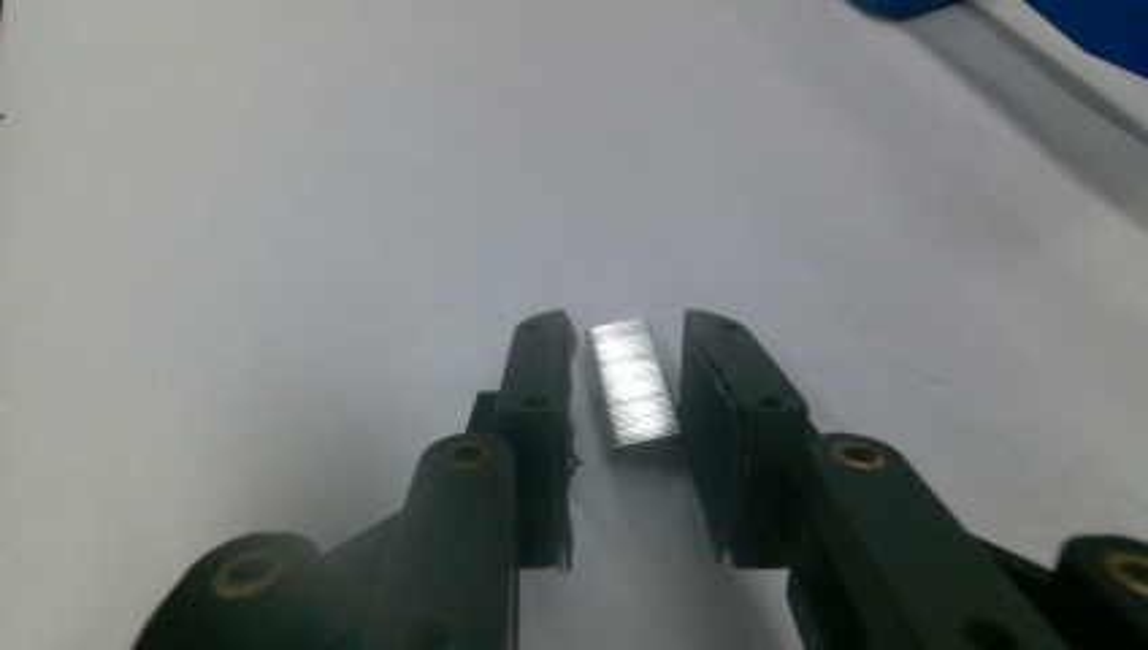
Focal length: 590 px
The true width of the staple strip is 1.1 centimetres.
Measured end to end, the staple strip is approximately 2.1 centimetres.
